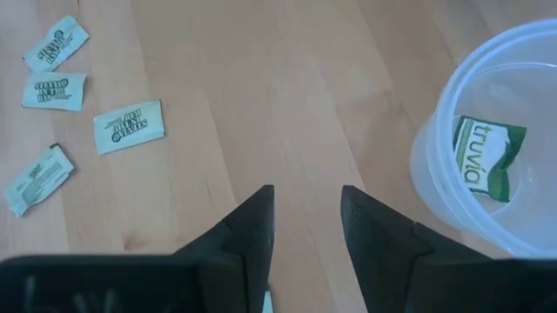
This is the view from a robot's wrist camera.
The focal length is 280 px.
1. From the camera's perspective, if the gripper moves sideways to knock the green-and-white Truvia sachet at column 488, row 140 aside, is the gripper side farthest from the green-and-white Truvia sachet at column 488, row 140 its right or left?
Left
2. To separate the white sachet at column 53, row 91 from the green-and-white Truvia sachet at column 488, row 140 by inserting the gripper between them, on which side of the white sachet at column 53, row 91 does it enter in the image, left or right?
Right
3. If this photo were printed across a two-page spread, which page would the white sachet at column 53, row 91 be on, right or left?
Left
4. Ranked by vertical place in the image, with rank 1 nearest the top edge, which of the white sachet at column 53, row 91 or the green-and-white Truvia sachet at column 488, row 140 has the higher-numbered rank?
The green-and-white Truvia sachet
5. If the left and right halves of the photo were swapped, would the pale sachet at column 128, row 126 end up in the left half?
No
